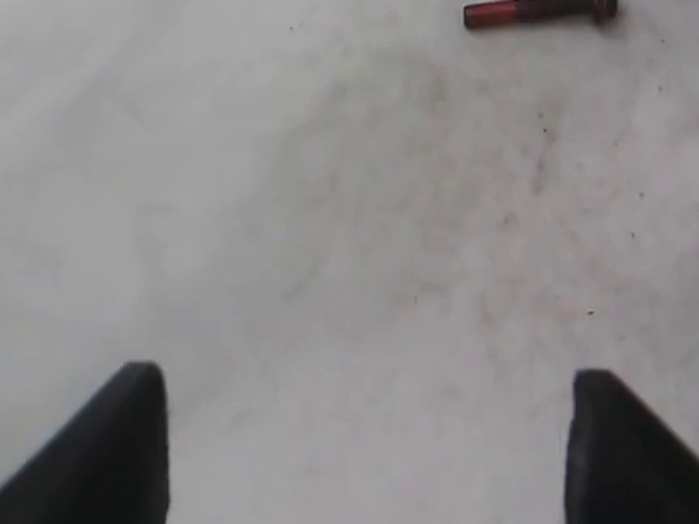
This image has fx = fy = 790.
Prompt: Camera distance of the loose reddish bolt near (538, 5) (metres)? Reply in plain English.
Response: Relative to the camera, the loose reddish bolt near (538, 5) sits at a depth of 0.328 m.

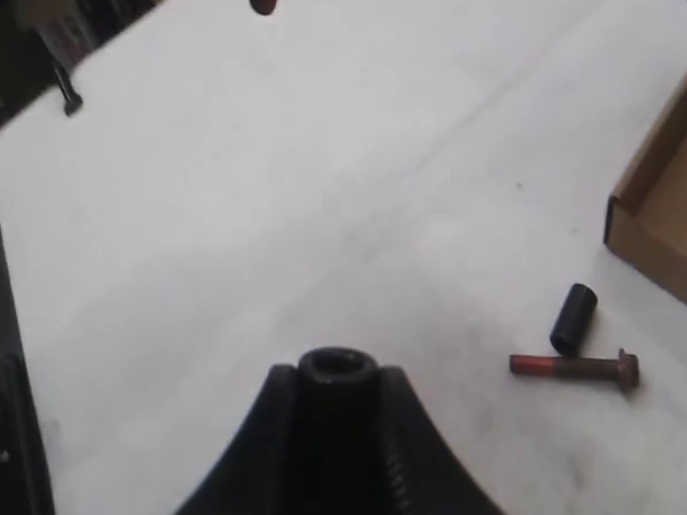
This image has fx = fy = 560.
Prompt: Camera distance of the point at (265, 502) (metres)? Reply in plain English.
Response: Relative to the camera, the point at (265, 502) sits at a depth of 0.079 m.

